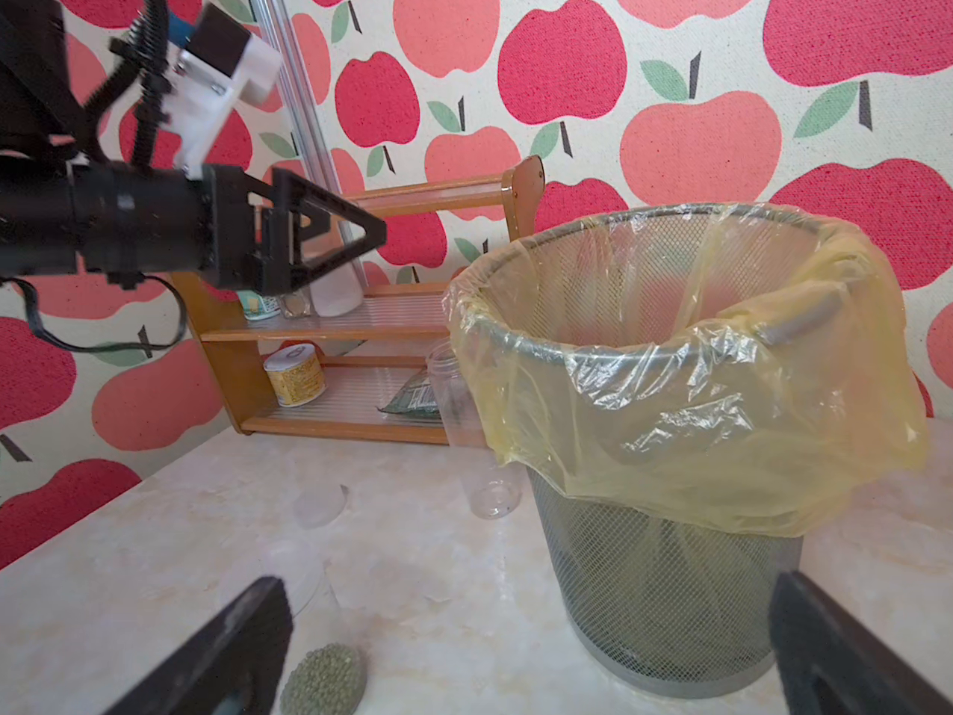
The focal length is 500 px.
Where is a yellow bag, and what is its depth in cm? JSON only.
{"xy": [680, 351], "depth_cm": 21.8}
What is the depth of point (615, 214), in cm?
43.0
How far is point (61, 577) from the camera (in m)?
0.566
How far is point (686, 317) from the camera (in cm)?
43.2
